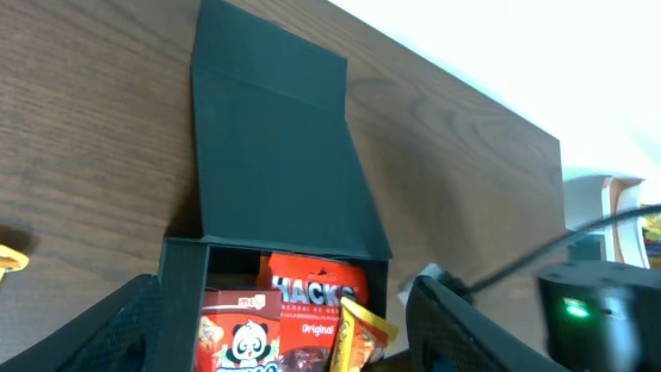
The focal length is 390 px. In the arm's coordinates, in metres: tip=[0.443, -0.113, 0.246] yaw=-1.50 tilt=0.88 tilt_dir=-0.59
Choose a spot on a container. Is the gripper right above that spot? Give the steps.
Container: at (184, 289)
Where the gripper would land: (80, 252)
Error right in the image ≈ 0.061 m
Error up in the image ≈ -0.024 m
Image right, in the arm's axes = (cos(yaw), sin(yaw)) = (cos(-1.50), sin(-1.50)) = (0.071, -0.997)
Image up, in the arm's axes = (-sin(yaw), cos(yaw)) = (0.997, 0.071)
Move = error right × image right + error up × image up = 0.061 × (0.071, -0.997) + (-0.024) × (0.997, 0.071) = (-0.020, -0.063) m
Goal = tip + move = (0.443, -0.113) + (-0.020, -0.063) = (0.423, -0.176) m
Distance to move = √((-0.020)² + (-0.063)²) = 0.066 m
Lined up (within 0.02 m)? 0.066 ≥ 0.02, so no
